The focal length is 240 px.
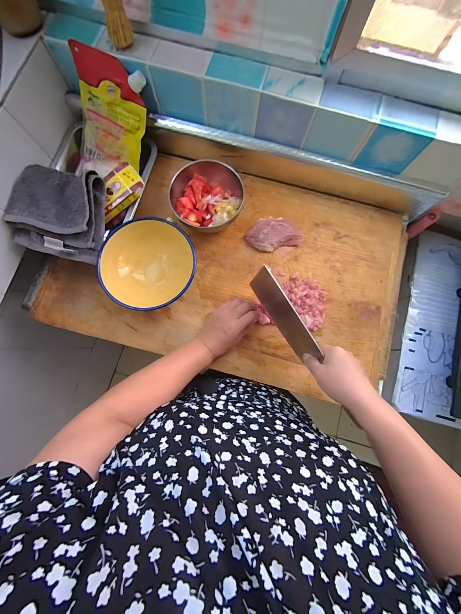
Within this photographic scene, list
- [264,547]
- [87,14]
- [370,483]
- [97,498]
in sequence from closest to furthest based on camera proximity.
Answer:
[264,547] < [97,498] < [370,483] < [87,14]

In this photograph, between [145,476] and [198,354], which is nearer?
[145,476]

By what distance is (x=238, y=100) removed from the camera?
424mm

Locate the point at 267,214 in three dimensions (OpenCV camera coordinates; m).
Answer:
(0.083, -0.208, 0.535)

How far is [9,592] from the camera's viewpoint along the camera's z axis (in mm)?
136

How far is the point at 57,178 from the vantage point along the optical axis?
45.9 cm

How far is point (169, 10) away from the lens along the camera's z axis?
0.39 metres

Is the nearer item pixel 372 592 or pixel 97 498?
pixel 372 592

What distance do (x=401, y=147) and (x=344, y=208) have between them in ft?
0.47

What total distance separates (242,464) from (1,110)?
0.63 metres

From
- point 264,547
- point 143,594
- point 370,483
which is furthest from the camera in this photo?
point 370,483

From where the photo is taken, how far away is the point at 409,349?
61.3 cm

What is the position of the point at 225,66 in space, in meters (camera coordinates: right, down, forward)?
(-0.008, -0.411, 0.404)

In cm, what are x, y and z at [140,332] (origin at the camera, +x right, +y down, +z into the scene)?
(-18.4, 5.3, 49.2)

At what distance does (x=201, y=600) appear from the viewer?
136 mm

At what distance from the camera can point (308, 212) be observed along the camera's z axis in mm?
537

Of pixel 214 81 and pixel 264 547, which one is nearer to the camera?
pixel 264 547

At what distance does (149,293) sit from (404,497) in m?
0.47

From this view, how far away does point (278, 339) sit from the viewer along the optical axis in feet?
1.61

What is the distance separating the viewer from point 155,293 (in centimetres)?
47.9

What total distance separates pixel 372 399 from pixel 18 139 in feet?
2.33

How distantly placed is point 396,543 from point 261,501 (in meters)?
0.12

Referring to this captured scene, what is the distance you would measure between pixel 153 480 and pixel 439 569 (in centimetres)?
28.9
